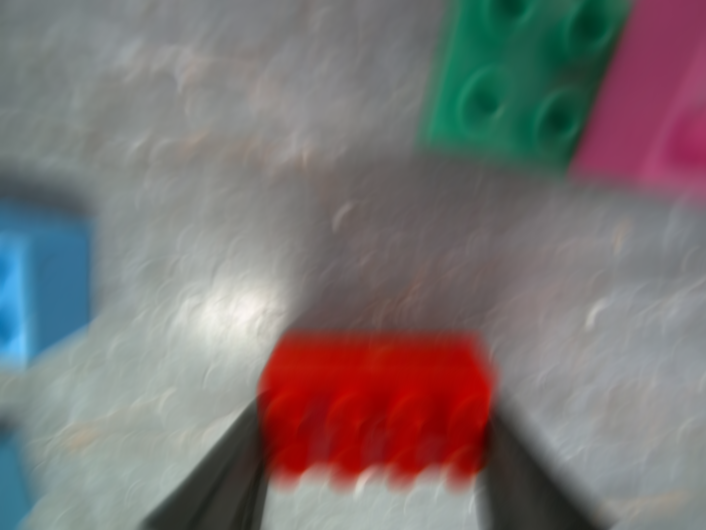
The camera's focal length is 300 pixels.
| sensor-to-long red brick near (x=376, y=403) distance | 3 inches |
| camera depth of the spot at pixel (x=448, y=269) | 4 inches |
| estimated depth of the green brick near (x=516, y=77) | 2 inches |
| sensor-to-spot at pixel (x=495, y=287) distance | 4 inches |
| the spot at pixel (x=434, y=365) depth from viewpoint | 3 inches |
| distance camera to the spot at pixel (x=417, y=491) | 5 inches |
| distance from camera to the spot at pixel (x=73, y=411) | 4 inches |
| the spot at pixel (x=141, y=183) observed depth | 3 inches |
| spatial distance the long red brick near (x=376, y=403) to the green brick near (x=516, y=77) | 3 inches |
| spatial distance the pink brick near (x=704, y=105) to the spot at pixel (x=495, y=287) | 2 inches |
